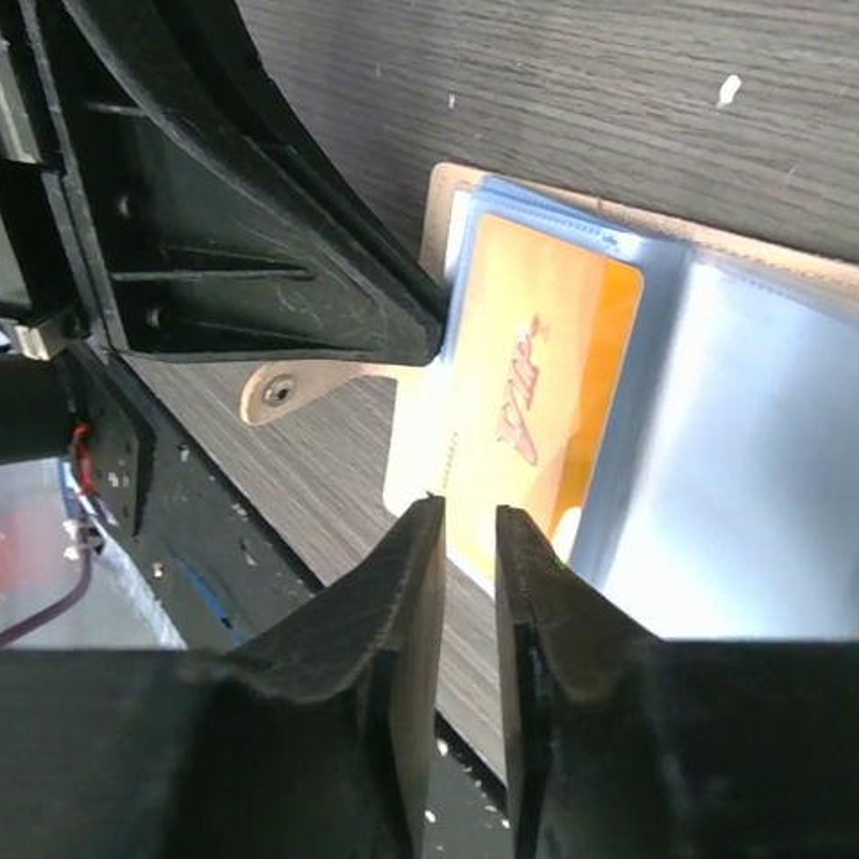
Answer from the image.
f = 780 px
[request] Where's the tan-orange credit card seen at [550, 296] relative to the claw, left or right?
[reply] Right
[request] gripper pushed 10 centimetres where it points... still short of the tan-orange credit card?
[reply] No
